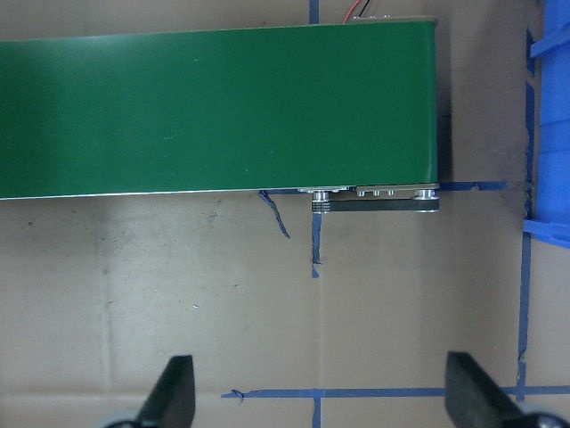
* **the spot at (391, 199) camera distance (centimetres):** 41.1
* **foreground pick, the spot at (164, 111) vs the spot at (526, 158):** spot at (164, 111)
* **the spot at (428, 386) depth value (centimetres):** 48.8
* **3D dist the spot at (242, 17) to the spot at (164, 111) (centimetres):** 14.9
